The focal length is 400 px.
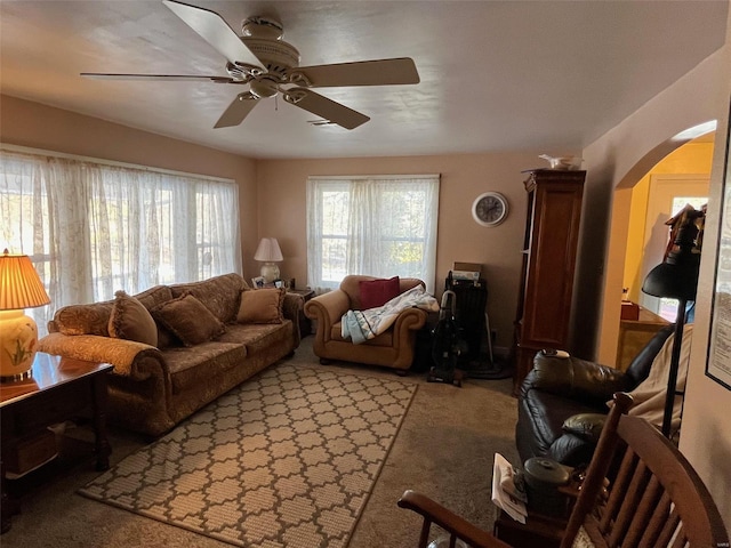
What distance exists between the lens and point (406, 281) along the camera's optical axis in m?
4.66

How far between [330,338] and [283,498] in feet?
6.75

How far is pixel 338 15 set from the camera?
59.9 inches

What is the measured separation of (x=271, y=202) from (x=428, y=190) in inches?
86.7

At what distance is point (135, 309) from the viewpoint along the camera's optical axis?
2.84 m

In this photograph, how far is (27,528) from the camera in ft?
6.08

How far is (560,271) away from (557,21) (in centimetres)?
212

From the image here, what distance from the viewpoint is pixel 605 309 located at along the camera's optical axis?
3102 mm

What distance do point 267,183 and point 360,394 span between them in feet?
10.9

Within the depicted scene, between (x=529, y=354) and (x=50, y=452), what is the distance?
3.36m

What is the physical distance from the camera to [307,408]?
10.4 feet

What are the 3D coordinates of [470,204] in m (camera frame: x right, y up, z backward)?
(1.23, 0.81, -4.66)

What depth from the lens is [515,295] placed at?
15.1 feet

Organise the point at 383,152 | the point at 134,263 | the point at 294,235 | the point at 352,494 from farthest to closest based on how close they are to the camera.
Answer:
the point at 294,235 > the point at 383,152 > the point at 134,263 > the point at 352,494

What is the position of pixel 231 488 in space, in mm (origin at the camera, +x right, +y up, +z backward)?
(-742, -1184, -2186)

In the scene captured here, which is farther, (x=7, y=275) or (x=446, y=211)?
(x=446, y=211)

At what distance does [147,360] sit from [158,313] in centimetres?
82

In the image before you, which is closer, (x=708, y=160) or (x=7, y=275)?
(x=7, y=275)

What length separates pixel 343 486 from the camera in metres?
2.22

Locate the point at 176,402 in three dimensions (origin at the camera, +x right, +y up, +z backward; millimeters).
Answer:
(-1315, -894, -2750)

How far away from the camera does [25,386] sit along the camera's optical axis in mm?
1987

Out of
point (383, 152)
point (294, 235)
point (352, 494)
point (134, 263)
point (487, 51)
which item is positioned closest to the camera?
point (487, 51)

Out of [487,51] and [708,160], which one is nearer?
[487,51]
